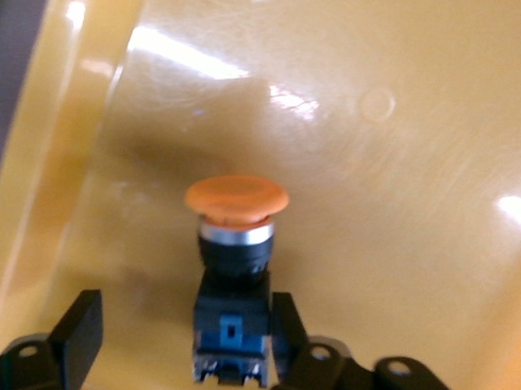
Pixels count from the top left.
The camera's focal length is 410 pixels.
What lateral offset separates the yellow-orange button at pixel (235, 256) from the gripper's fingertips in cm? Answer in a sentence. Compared with the fingertips, the yellow-orange button at pixel (235, 256) sits off to the side by 1.8 cm to the right.
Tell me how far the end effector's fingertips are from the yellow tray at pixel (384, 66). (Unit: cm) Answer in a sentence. The gap from the gripper tips to the yellow tray at pixel (384, 66) is around 12.9 cm.
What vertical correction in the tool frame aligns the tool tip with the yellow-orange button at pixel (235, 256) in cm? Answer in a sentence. In tool coordinates, the vertical delta from the gripper's pointing axis to the yellow-orange button at pixel (235, 256) is 2.6 cm up.
